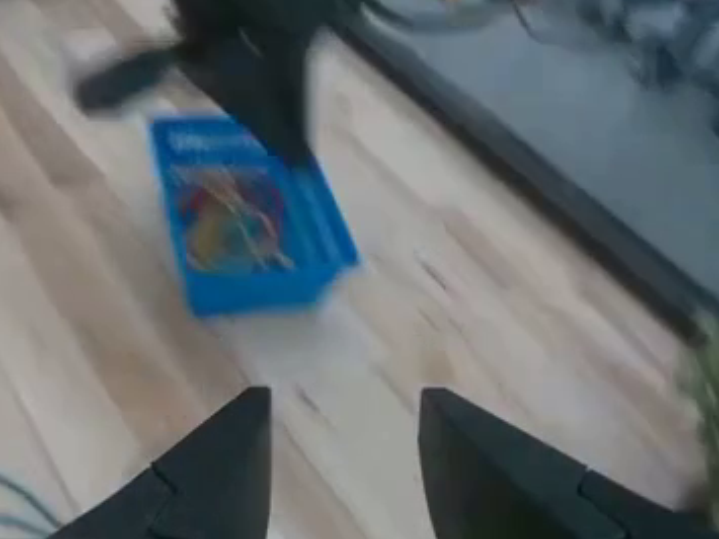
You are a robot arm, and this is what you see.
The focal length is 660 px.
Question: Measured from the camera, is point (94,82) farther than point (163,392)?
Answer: no

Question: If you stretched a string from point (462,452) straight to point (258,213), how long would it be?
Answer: 0.412 m

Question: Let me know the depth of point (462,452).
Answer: Approximately 0.087 m.

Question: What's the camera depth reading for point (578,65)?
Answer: That's 2.860 m.

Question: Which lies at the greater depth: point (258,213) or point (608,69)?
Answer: Point (608,69) is the more distant one.

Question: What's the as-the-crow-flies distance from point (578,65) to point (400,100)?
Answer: Estimated: 2.447 m.

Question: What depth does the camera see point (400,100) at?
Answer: About 0.666 m.

